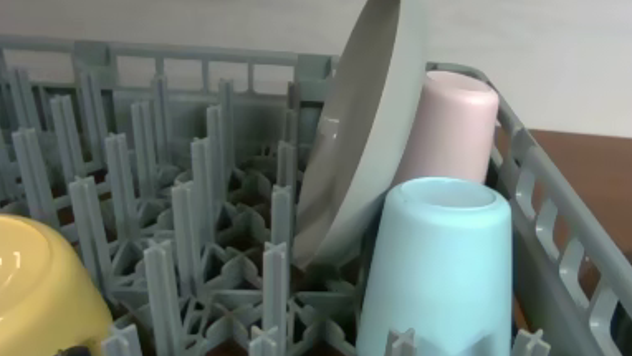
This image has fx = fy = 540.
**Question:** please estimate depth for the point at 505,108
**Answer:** Roughly 385 mm from the viewpoint.

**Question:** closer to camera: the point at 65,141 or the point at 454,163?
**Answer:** Pretty sure it's the point at 454,163.

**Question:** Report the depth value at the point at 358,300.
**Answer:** I'd estimate 307 mm.

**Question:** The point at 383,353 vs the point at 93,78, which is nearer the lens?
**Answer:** The point at 383,353 is the nearer one.

